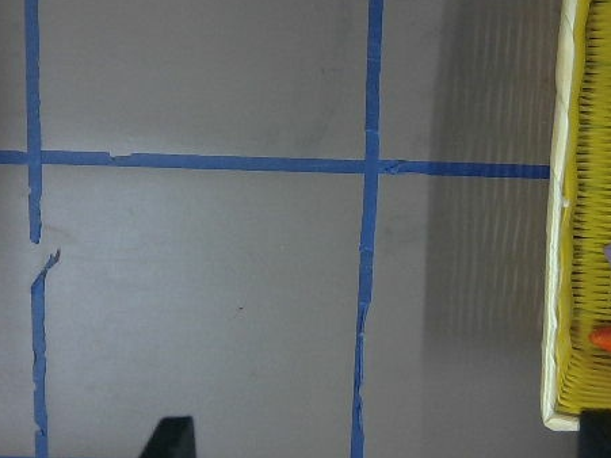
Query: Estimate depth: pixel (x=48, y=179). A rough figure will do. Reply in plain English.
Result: Measured from the camera, pixel (x=48, y=179) is 0.46 m away.
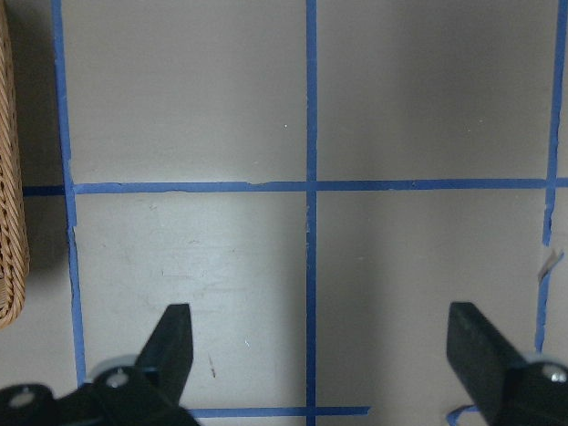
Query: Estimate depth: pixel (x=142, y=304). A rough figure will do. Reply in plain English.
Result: Measured from the camera, pixel (x=142, y=304) is 0.44 m away.
